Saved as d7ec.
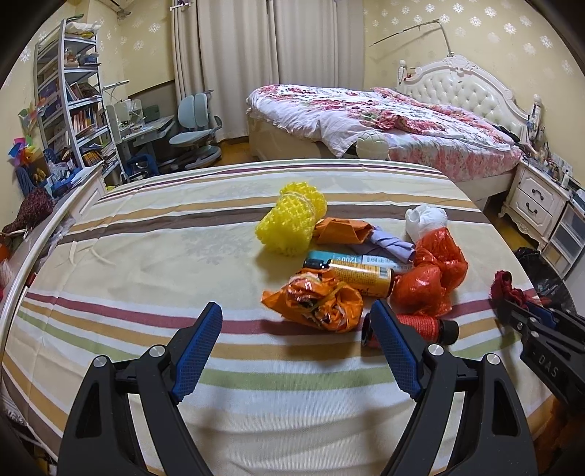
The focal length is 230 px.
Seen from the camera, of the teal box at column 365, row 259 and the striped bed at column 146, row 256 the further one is the striped bed.
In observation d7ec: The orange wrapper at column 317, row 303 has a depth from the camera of 130 mm.
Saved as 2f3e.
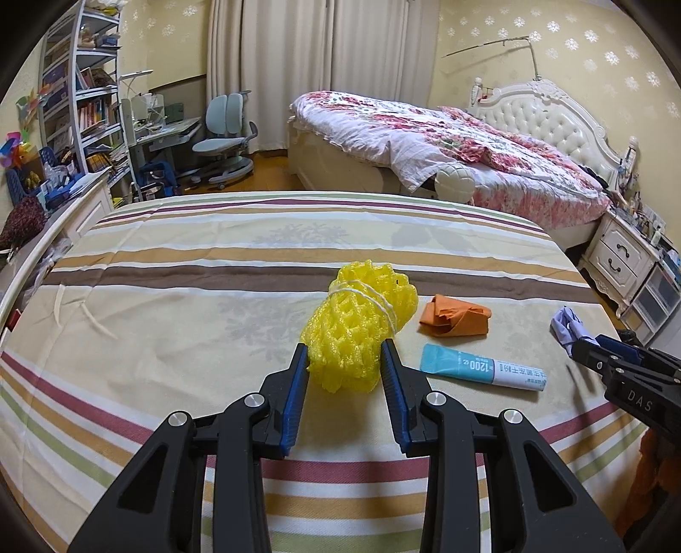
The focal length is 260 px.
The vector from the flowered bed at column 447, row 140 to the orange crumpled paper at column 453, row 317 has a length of 647 mm.
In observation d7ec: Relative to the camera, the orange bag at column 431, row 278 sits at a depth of 136 mm.
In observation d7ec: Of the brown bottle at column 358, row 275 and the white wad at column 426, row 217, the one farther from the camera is the white wad.
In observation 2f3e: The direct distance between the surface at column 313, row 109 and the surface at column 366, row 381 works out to 1584 mm.
